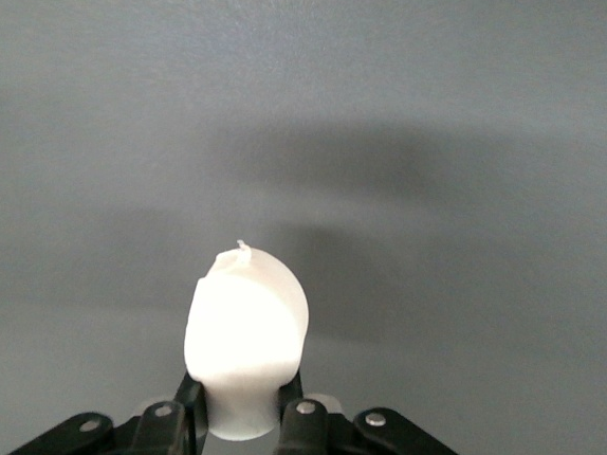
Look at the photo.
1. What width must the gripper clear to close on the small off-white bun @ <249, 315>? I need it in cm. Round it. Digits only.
4
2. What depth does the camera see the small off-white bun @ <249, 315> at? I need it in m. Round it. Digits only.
0.13
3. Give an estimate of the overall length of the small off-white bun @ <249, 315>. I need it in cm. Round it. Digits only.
7
